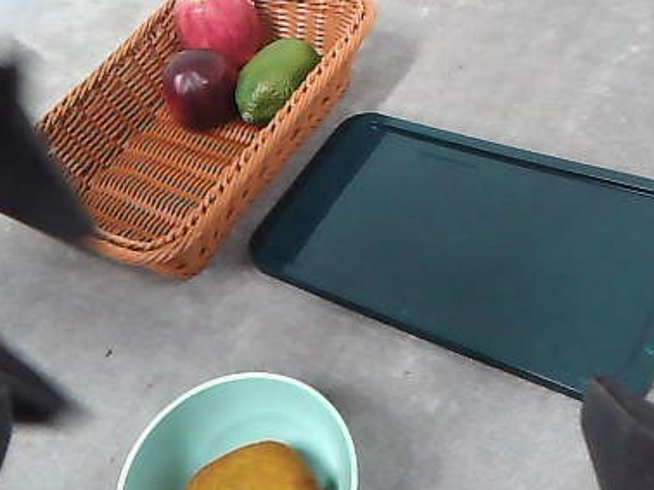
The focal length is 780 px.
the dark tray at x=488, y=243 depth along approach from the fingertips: 35.7 centimeters
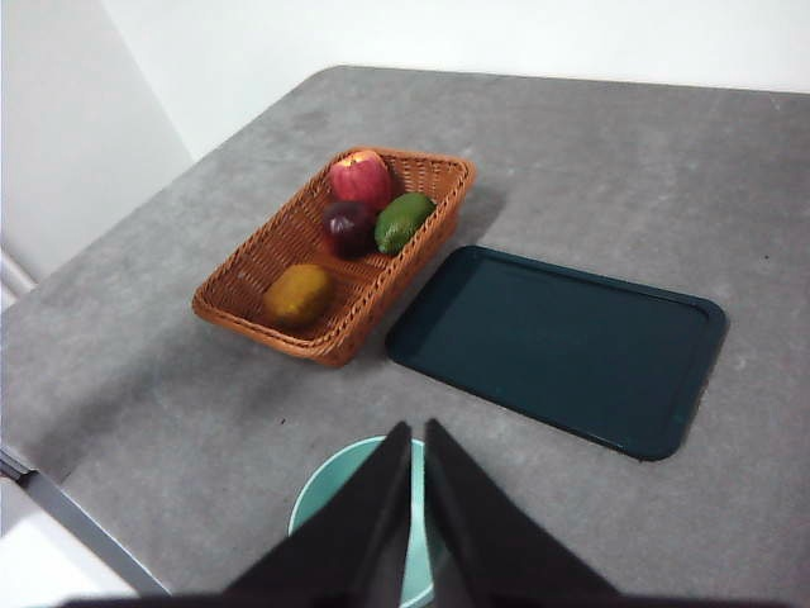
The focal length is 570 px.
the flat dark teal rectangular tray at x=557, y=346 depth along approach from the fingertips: 34.8 centimeters
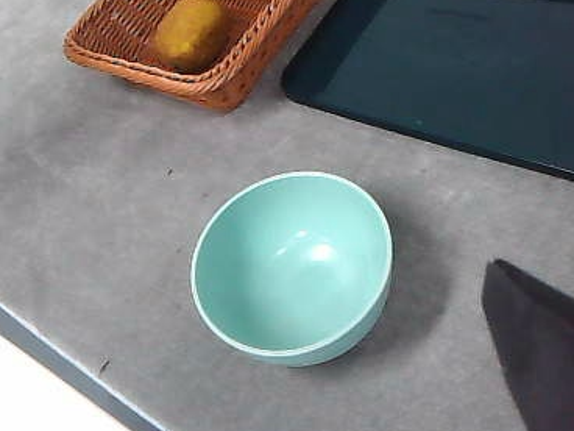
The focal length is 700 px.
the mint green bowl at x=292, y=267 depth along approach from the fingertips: 28.6 centimeters
